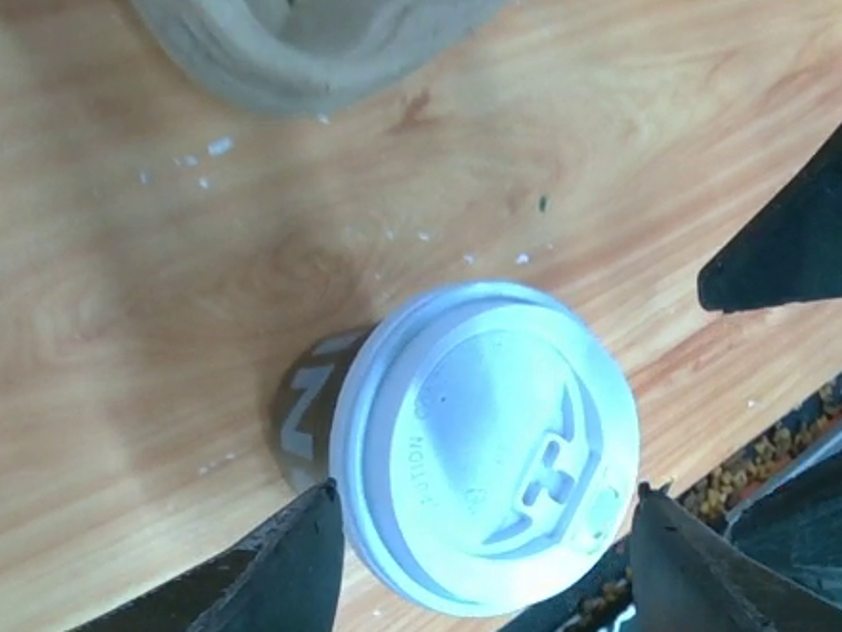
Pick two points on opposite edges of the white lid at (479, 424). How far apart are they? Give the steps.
Real size ≈ 8.4 cm
Endpoints: (443, 288), (527, 604)
Apparent size = √((527 - 443)² + (604 - 288)²) = 327 px
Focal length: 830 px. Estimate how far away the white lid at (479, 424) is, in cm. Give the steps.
Distance from the camera = focal length × real size / apparent size = 830 × 8.4 / 327 = 21.3 cm
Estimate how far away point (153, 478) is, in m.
0.259
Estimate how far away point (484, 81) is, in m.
0.320
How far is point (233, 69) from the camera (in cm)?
20.1
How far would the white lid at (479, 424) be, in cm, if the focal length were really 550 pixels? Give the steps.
Distance from the camera = focal length × real size / apparent size = 550 × 8.4 / 327 = 14.1 cm
